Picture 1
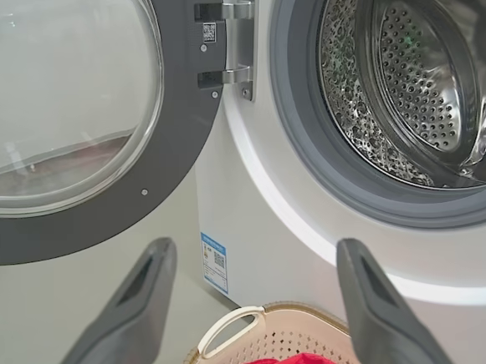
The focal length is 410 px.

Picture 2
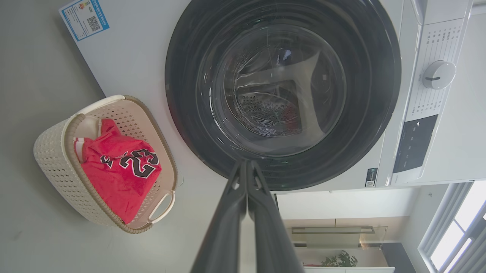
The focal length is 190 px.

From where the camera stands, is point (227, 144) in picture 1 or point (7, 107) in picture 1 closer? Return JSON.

{"answer": "point (7, 107) in picture 1"}

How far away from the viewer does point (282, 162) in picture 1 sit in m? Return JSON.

{"answer_m": 0.536}

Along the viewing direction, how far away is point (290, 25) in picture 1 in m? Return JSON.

{"answer_m": 0.470}

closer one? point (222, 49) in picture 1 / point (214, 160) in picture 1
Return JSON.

{"answer": "point (222, 49) in picture 1"}

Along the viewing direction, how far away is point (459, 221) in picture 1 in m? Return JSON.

{"answer_m": 0.390}

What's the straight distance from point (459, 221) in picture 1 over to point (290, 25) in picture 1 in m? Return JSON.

{"answer_m": 0.271}

